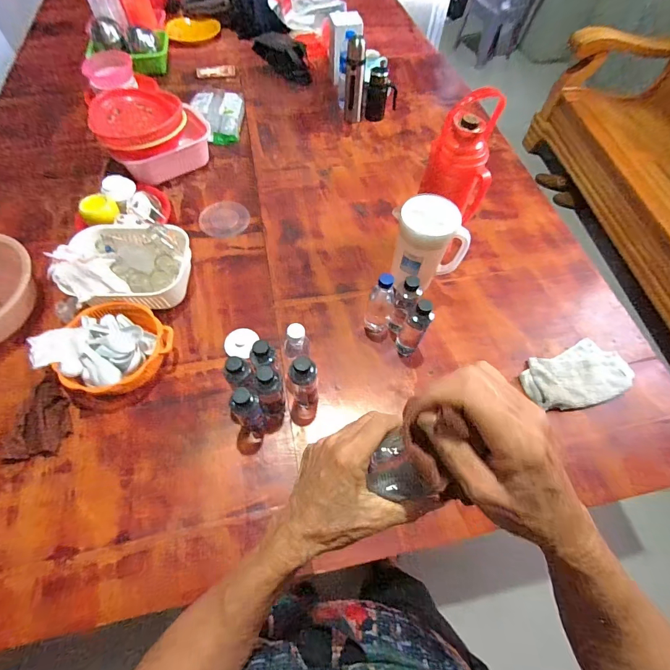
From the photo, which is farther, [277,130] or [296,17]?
[296,17]

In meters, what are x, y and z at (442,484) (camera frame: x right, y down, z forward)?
(0.068, 0.094, 0.229)

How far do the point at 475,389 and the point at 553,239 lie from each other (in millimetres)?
1085

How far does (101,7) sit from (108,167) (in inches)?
33.02

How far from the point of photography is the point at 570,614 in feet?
0.832

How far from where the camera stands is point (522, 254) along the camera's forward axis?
3.427 ft

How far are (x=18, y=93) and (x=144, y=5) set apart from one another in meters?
0.614

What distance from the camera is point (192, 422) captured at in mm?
781

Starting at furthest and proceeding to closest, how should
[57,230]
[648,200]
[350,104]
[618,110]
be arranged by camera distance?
[618,110] → [648,200] → [350,104] → [57,230]

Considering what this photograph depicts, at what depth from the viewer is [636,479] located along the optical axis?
754 mm

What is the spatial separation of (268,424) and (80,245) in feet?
2.153

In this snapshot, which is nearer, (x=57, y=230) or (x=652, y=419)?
(x=652, y=419)

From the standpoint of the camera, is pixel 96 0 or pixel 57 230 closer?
pixel 57 230

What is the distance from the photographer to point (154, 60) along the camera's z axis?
142.9 centimetres

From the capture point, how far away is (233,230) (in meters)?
1.069

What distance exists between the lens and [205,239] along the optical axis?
3.428ft

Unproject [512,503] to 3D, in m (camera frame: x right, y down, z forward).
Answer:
(0.100, 0.095, 0.205)

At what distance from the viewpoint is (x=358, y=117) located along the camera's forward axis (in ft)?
4.236

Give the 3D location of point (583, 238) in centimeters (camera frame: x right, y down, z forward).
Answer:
(125.5, -48.8, 183.2)

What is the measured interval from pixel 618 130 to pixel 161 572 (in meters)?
2.323

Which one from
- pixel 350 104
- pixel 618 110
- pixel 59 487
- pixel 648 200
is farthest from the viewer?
pixel 618 110

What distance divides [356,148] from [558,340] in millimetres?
884

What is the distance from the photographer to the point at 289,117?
1.332m
